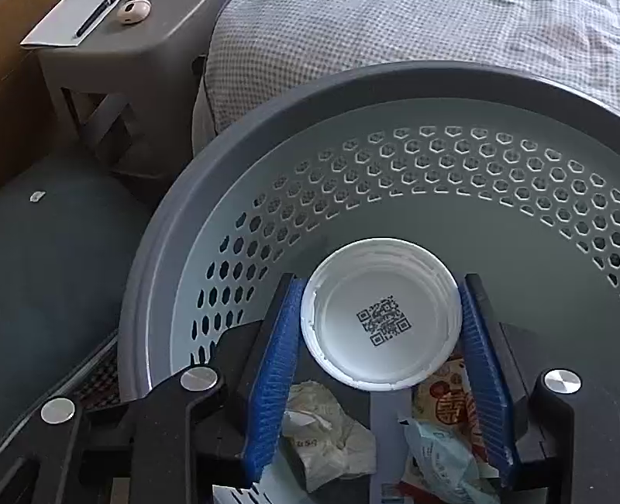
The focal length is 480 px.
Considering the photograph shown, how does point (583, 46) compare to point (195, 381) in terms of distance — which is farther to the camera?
point (583, 46)

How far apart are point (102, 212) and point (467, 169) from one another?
0.504 metres

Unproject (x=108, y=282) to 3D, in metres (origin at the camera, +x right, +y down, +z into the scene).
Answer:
(-0.246, 0.043, 0.548)

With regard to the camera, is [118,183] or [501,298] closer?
[501,298]

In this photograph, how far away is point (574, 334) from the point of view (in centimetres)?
27.7

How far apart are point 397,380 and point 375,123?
159mm

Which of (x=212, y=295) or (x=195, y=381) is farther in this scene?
(x=212, y=295)

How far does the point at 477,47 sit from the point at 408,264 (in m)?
0.374

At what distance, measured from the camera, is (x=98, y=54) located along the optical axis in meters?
0.578

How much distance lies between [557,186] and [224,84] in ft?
1.213

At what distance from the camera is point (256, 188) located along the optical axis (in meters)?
0.220

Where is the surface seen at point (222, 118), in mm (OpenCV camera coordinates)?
(-101, -146, 513)

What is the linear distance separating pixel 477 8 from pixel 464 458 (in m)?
0.446

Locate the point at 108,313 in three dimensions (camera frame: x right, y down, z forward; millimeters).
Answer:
(-241, 79, 534)

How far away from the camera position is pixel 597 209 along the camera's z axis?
9.08 inches

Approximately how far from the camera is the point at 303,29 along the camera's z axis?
0.449 metres

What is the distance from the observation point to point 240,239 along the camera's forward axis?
226mm

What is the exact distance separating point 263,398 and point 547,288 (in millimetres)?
257

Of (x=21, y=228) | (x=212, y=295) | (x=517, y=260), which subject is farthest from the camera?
(x=21, y=228)

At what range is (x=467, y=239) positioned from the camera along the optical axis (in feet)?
0.975

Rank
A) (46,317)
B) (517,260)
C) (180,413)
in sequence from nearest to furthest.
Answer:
(180,413) < (517,260) < (46,317)

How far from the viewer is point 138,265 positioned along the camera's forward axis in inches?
6.62

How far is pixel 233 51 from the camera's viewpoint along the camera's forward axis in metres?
0.471
